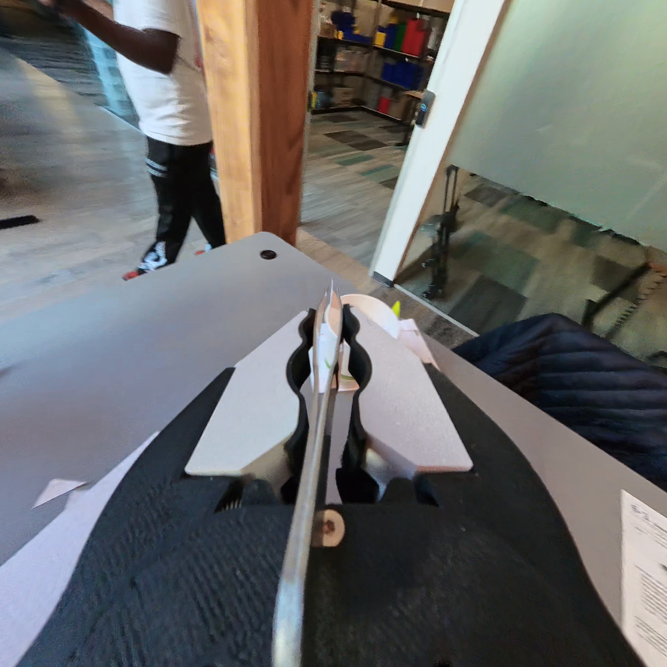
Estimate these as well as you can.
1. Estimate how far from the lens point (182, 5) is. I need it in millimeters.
About 807 millimeters from the camera.
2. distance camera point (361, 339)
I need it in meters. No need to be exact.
Depth: 0.11 meters.
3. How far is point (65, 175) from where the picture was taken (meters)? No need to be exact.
Estimated at 2.60 meters.
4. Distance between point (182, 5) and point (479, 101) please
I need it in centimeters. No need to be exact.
Somewhere around 134 centimeters.
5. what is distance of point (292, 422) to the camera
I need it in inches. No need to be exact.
Close to 3 inches.
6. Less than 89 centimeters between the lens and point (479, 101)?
no
